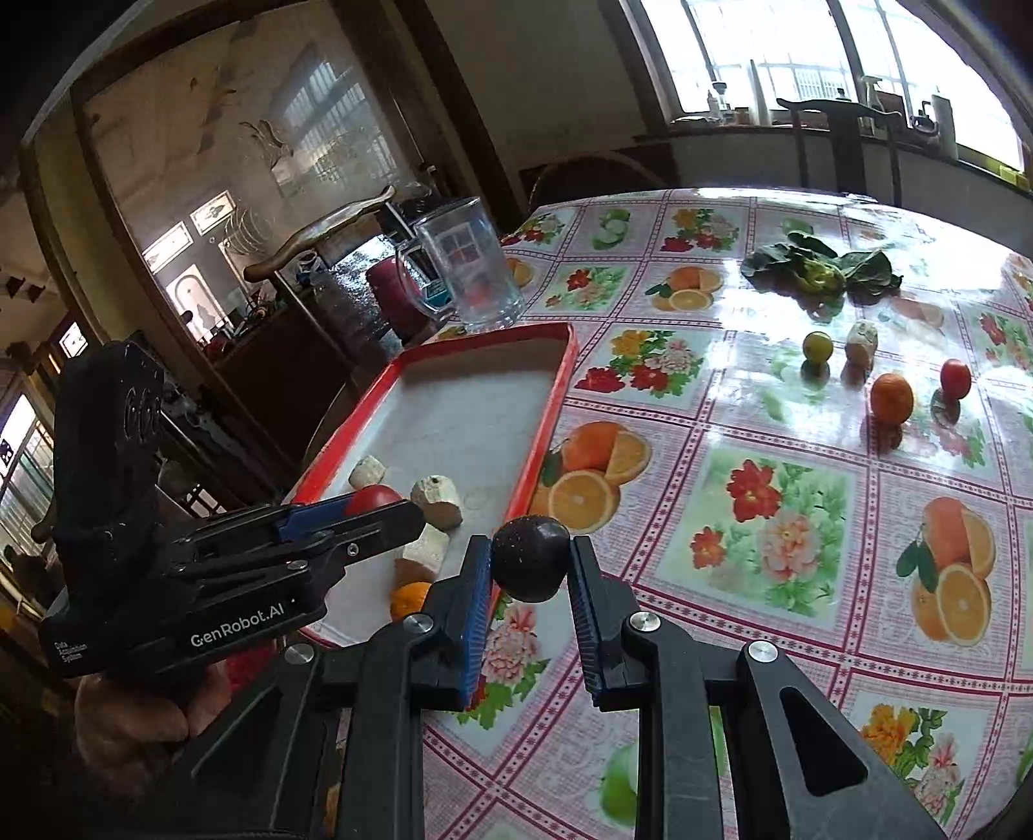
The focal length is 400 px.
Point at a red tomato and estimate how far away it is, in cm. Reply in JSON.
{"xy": [371, 497], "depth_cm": 17.6}
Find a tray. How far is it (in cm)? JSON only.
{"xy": [464, 409], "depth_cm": 34.9}
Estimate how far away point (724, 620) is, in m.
0.16
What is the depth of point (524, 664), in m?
0.18
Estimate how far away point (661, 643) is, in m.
0.07
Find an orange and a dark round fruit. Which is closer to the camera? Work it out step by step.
Orange: pixel (582, 500), depth ≈ 24.1 cm
Dark round fruit: pixel (529, 546), depth ≈ 11.5 cm
Compare the depths: 11.5 < 24.1
Answer: dark round fruit
